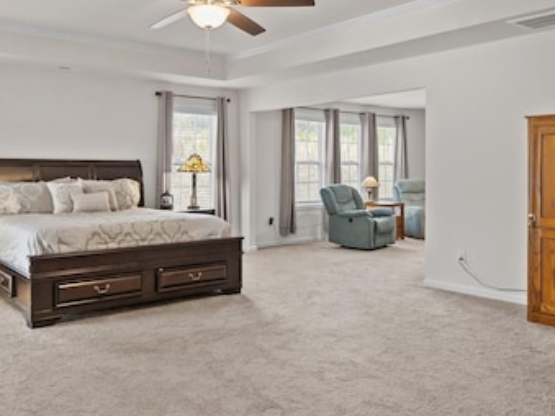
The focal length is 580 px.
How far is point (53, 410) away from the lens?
2.99 m

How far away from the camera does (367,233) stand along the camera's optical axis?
28.8 feet

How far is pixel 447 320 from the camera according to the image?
486cm

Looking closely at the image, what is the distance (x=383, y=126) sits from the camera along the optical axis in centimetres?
1096

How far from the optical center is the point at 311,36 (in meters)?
6.20

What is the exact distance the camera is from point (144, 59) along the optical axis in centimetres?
673

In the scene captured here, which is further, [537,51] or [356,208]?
[356,208]

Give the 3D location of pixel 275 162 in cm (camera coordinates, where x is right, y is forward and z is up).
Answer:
(-4, 925, 72)

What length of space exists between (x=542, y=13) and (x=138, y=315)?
3979 mm

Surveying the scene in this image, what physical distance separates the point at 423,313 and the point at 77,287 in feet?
9.49

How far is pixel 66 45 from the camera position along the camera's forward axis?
241 inches

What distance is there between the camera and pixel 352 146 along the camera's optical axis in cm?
1052

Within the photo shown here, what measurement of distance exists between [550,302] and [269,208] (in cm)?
512

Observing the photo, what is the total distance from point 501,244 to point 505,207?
35cm

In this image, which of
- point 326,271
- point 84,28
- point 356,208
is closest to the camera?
point 84,28

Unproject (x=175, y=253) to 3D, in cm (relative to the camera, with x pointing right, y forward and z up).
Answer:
(-94, 531, -41)

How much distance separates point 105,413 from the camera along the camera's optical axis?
2969mm

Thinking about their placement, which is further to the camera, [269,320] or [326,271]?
[326,271]

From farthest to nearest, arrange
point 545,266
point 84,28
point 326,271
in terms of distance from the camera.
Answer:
point 326,271 > point 84,28 > point 545,266

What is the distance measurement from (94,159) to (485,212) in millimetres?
4539

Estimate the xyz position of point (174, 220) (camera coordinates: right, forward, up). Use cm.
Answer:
(-96, 537, -11)

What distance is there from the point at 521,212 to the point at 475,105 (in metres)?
1.09

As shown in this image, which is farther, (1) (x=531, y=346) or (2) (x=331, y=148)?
(2) (x=331, y=148)
